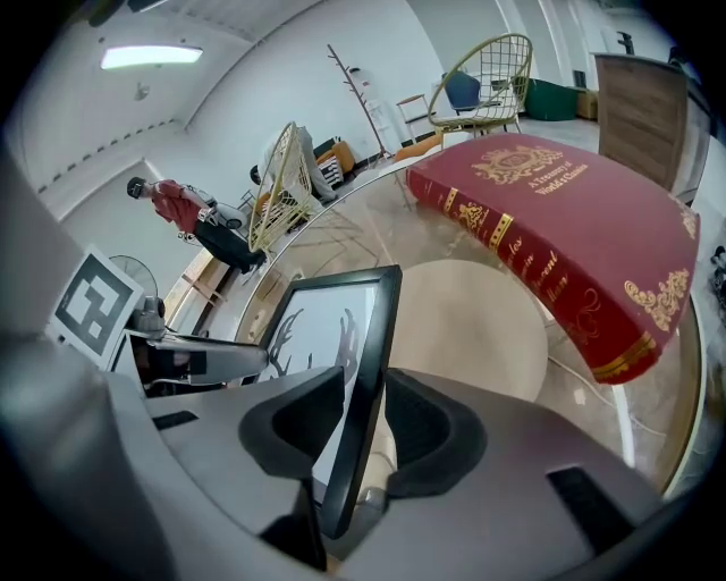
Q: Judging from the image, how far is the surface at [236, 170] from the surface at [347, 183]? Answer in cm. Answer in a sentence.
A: The segment joining the surface at [236, 170] and the surface at [347, 183] has a length of 233.7 cm.
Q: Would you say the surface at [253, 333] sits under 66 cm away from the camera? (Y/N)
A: Y
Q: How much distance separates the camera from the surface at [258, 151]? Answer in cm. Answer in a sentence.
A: Measured from the camera, the surface at [258, 151] is 226.6 cm away.
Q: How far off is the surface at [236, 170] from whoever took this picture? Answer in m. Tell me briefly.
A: The surface at [236, 170] sits 2.461 m from the camera.
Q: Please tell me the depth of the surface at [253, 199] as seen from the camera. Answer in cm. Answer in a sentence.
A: The surface at [253, 199] has a depth from the camera of 281.3 cm.
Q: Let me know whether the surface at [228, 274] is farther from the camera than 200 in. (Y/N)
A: N
